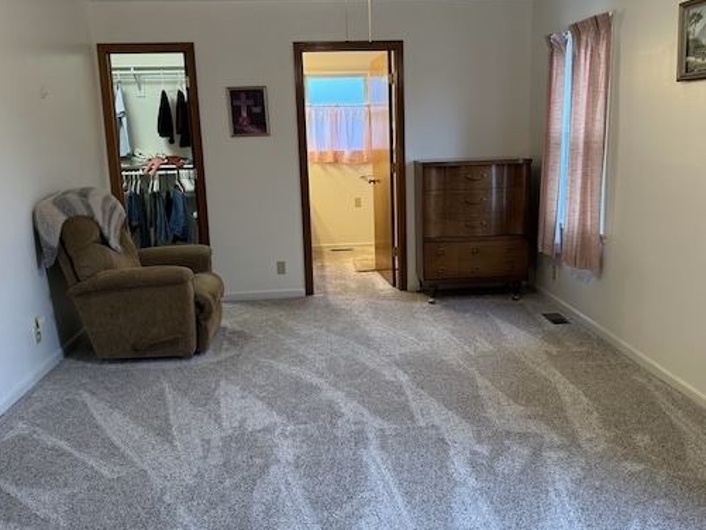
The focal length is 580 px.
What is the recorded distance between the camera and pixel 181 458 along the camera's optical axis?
8.03 ft

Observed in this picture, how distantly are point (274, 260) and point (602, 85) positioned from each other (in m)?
2.73

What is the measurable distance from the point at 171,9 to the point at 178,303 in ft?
7.56

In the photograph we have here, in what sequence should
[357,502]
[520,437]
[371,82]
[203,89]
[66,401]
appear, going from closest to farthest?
1. [357,502]
2. [520,437]
3. [66,401]
4. [203,89]
5. [371,82]

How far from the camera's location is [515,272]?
14.7ft

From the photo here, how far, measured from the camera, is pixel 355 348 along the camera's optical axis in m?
3.62

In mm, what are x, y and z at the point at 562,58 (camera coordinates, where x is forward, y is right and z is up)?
(3782, 1393, 1370)

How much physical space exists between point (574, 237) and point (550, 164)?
1.94ft

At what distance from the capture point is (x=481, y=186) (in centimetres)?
431

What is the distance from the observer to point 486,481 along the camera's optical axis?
2202 millimetres

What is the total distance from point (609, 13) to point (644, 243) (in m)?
1.33

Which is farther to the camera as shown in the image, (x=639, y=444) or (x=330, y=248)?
(x=330, y=248)

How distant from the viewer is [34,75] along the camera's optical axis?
130 inches

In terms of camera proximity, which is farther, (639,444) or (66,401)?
(66,401)

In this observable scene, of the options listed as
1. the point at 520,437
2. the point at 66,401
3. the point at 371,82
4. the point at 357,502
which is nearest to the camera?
the point at 357,502

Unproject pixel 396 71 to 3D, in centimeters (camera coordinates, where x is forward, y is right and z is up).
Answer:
(452, 34, 153)

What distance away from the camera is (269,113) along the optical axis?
448cm

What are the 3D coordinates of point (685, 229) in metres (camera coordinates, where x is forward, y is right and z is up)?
(2.75, 1.60, 0.17)

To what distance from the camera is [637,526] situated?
1.92 m

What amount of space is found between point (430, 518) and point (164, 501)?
0.96 metres

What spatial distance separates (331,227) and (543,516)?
5014 mm

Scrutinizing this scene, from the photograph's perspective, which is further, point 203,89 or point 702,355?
point 203,89

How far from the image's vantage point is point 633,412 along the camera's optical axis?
2680 mm
